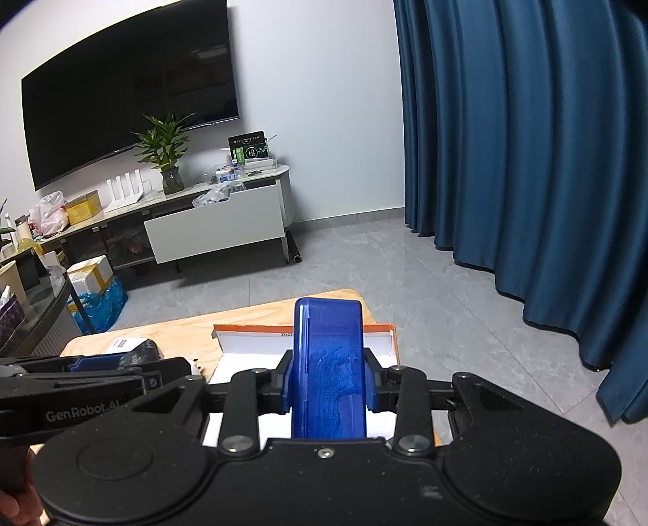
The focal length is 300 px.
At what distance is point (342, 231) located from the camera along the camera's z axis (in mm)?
1780

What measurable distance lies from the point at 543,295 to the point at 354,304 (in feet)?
3.305

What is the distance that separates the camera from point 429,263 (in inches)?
53.77

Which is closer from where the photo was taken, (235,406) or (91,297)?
(235,406)

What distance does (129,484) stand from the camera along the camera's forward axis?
37 millimetres

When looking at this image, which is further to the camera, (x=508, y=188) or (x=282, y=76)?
(x=282, y=76)

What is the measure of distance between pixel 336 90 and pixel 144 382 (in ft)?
5.571

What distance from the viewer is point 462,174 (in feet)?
3.761

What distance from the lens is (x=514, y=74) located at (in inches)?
27.57

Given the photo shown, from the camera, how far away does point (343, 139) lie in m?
1.567

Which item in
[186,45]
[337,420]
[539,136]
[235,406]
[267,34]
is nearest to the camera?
[235,406]

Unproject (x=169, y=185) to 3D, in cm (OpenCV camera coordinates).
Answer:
(-75.3, -47.8, 126.9)

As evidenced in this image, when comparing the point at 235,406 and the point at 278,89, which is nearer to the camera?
the point at 235,406

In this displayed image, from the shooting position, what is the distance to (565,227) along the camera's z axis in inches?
27.42

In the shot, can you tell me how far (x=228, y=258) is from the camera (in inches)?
62.60

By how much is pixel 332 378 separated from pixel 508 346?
962 mm

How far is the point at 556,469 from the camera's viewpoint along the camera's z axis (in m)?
0.038

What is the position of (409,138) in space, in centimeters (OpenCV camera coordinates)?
(44.3, -78.6, 144.9)

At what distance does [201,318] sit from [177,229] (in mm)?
843

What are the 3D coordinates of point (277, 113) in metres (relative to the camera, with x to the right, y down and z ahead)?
(-0.261, -0.919, 1.428)

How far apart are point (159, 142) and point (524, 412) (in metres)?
1.528

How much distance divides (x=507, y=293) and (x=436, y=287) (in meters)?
0.309

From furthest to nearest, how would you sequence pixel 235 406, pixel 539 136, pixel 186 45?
pixel 186 45 > pixel 539 136 > pixel 235 406
